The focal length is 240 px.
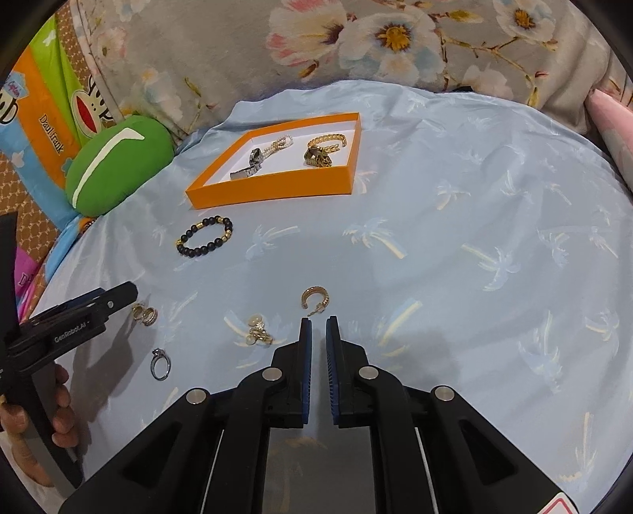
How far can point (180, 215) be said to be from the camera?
11.43 inches

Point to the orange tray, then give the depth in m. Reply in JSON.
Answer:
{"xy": [273, 186], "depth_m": 0.242}

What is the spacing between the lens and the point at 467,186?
0.675ft

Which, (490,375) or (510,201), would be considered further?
(510,201)

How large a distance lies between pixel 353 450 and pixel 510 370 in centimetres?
9.4

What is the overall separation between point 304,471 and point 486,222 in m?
0.22

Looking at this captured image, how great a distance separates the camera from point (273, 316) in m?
0.16

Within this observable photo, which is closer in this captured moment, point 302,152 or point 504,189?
point 504,189

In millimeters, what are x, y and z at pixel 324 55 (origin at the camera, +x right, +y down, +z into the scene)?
(12, -433, 365)

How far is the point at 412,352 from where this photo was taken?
121mm

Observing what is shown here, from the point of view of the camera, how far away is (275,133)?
387mm

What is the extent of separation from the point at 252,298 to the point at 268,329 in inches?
1.20

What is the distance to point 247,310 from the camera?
163 mm

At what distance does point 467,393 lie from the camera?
0.10 meters

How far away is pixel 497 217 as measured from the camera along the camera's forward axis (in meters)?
0.17

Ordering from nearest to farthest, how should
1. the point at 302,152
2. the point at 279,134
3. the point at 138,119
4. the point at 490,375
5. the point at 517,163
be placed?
1. the point at 490,375
2. the point at 517,163
3. the point at 302,152
4. the point at 279,134
5. the point at 138,119

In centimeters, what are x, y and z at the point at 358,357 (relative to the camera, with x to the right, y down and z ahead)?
(1.5, 3.4, 8.6)

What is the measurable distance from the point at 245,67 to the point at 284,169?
348 millimetres
